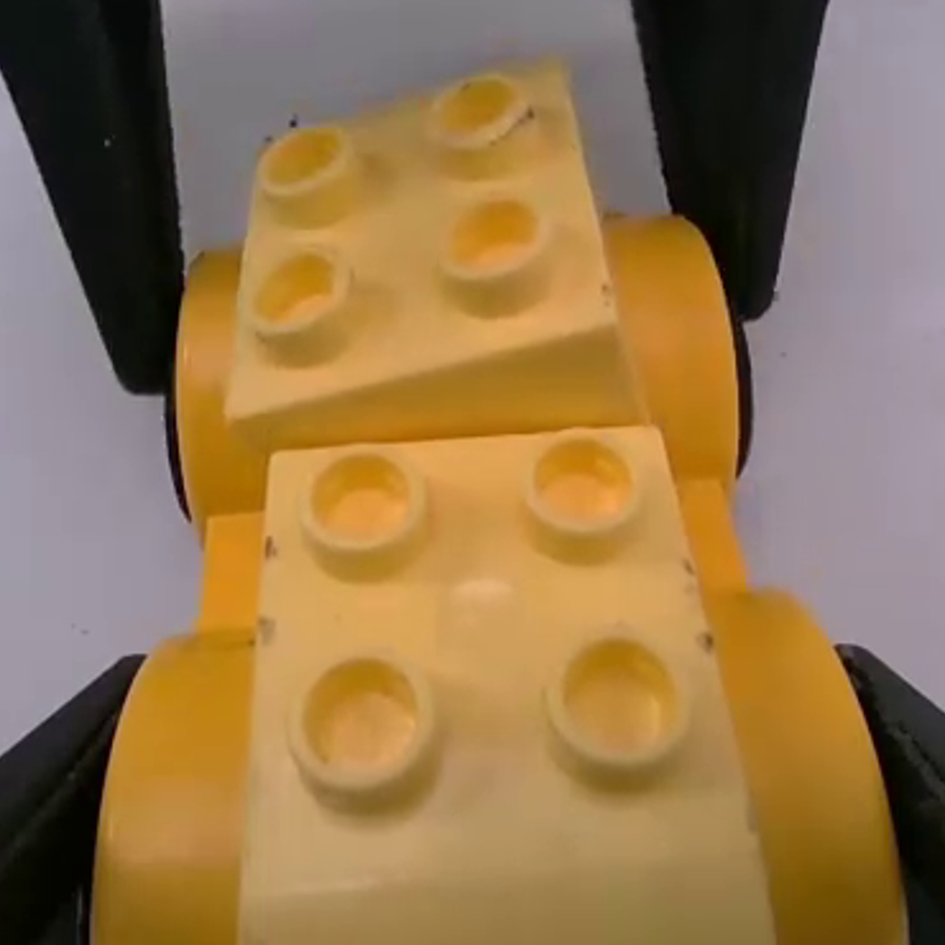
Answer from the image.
1. Estimate the straight-line distance from the gripper tips to the block located at (494, 759).
A) 5.2 centimeters B) 2.8 centimeters C) 9.5 centimeters D) 1.6 centimeters
B
